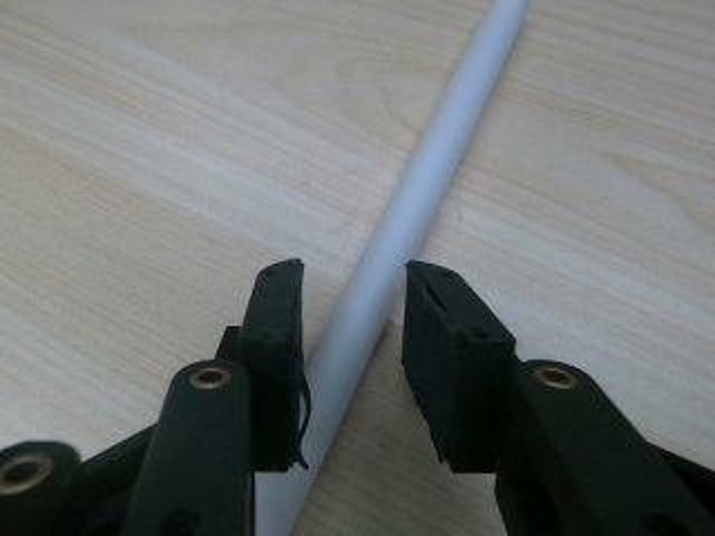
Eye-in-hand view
Question: Quick one: the point at 523,106 or the rod near 421,190, which is farther out from the camera? Tell me briefly.
Answer: Looks like the point at 523,106.

Question: Estimate how far from the lens the point at 485,445 is. Roughly is fine. Answer in a sentence.
Answer: I'd estimate 0.07 metres.

Question: For this image, determine the depth of the point at 633,202. Roughly is fine. Answer in a sentence.
Answer: That's 0.14 metres.

Question: Distance of the point at 32,206 from the lens? Roughly is fine. Answer in a sentence.
Answer: It's roughly 0.13 metres from the lens.

Question: Taking depth into account, what's the distance between the rod near 421,190 and the point at 633,202? Roughly is fine. Answer in a sentence.
Answer: It comes to 0.06 metres.

Question: Determine the distance from the point at 63,92 to the point at 485,445. Roughly is fine. Answer in a sentence.
Answer: That's roughly 0.16 metres.

